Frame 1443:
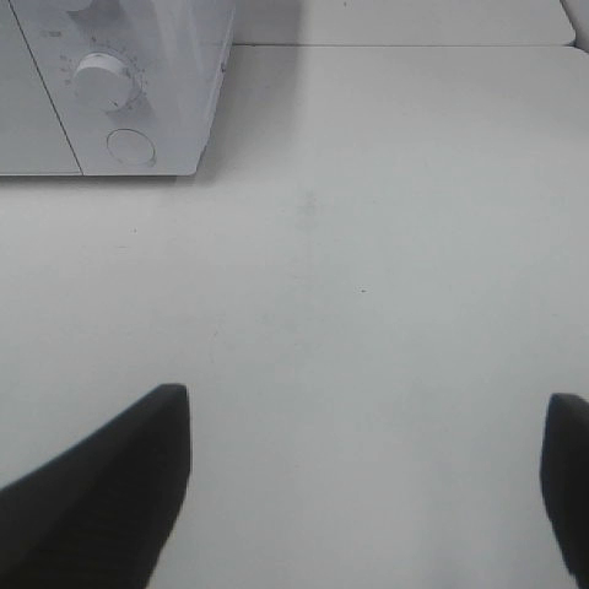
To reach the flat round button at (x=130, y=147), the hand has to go left.
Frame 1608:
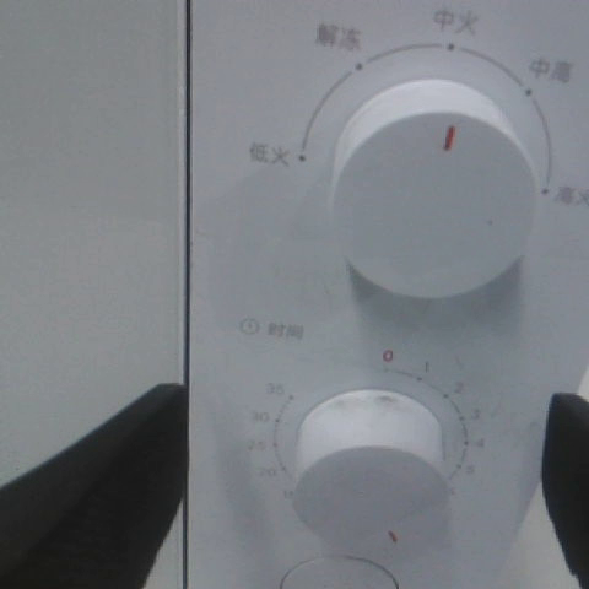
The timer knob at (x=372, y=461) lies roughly 0.017 m from the fingertips.
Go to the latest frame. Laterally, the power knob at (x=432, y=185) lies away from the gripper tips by 0.010 m to the right.
